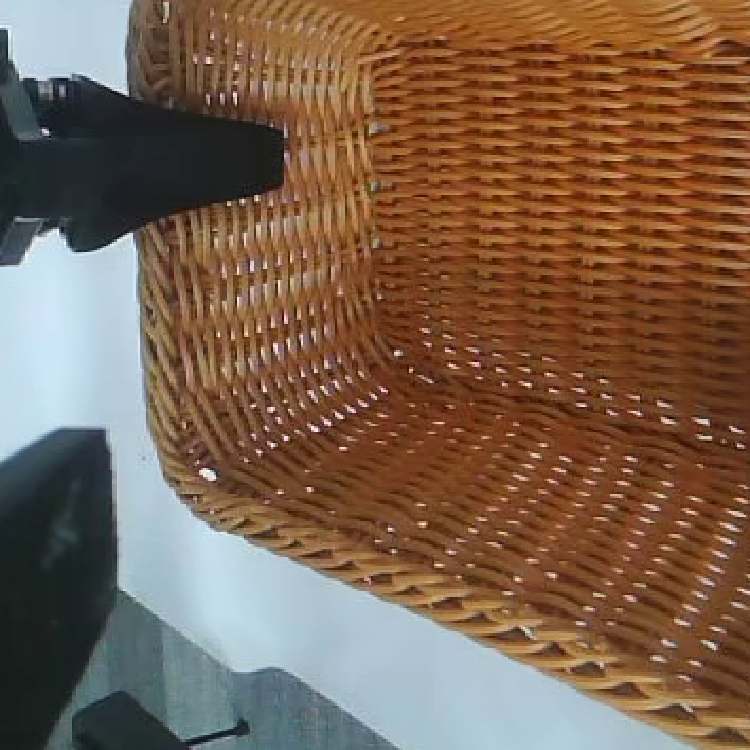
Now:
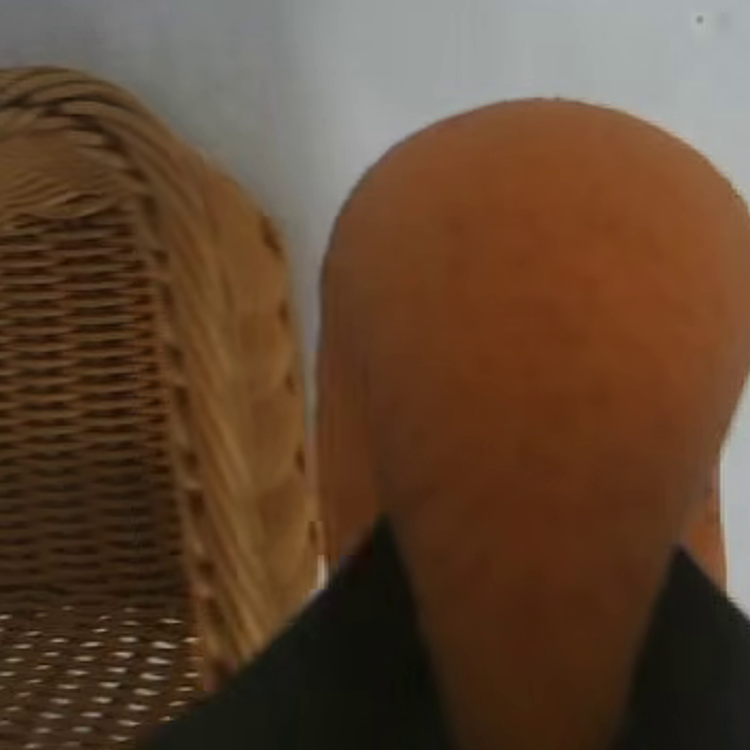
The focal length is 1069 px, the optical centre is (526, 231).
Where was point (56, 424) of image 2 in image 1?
[721, 271]
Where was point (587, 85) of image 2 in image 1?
out of view
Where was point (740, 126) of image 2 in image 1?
out of view
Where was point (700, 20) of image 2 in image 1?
out of view
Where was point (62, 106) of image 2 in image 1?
out of view
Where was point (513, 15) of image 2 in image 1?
out of view
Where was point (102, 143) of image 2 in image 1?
out of view
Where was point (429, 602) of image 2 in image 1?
on the gripper
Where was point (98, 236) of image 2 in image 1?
out of view
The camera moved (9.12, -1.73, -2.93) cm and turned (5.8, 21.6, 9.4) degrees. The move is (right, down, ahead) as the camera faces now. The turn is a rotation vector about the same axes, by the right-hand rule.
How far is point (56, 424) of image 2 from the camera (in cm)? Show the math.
Same point in image 1: (721, 271)
Lens distortion: small
Without the rotation = (721, 271) rotated by (-5.8, -21.6, -9.4) degrees = (328, 382)
Shift in x = 328 − 56 = 272 px
Pixels from centre = 328 − 526 = -198 px
Depth = (focal length × move right − pixels from centre × move ahead) / shift = (1069 × 9.12 − (-198) × (-2.93)) / 272 = (9749.28 − 580.14) / 272 = 9169.14 / 272 = 33.7 cm
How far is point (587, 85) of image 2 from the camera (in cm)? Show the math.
Same point in image 1: out of view, so can't triangulate
Depth by eye ≈ 29.3 cm
